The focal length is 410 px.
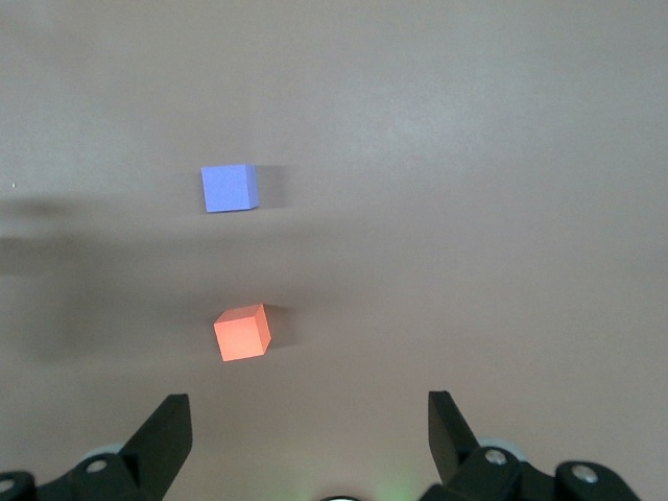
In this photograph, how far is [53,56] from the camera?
563 mm

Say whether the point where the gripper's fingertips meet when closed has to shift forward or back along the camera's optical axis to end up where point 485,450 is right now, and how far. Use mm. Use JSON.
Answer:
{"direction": "back", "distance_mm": 55}

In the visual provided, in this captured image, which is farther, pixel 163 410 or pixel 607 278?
pixel 607 278

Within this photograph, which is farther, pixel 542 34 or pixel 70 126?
pixel 70 126

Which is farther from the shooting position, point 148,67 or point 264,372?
point 264,372

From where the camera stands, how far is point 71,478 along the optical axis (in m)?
0.101

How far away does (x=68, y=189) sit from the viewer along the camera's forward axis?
60.3 centimetres

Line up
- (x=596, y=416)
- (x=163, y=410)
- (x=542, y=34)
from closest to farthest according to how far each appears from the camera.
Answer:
(x=163, y=410)
(x=542, y=34)
(x=596, y=416)

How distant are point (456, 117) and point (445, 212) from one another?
0.442 ft

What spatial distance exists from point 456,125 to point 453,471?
531mm

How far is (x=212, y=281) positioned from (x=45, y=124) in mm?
330

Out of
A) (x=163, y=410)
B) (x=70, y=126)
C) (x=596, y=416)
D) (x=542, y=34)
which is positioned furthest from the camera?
(x=596, y=416)

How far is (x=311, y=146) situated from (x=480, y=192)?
10.03 inches

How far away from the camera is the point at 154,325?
648mm

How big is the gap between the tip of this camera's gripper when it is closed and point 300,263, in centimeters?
46.0

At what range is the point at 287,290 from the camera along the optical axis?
629mm

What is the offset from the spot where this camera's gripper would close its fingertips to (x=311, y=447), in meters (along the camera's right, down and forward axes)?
(-0.032, 0.275, 0.525)

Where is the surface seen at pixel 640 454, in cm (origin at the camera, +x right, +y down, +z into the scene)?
(51.2, 34.2, 67.6)

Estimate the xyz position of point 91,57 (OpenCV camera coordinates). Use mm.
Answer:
(-345, -273, 563)

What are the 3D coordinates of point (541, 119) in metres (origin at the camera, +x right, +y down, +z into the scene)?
(0.288, -0.187, 0.565)

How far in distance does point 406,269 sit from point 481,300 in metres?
0.127

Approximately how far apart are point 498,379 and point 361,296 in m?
0.264

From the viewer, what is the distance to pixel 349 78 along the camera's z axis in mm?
560

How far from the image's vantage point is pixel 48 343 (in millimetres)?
659

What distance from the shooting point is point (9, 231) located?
0.619 metres

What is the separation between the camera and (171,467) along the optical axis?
129 mm

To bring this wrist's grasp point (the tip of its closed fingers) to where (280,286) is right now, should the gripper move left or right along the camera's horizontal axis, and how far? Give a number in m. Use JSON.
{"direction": "left", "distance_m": 0.077}
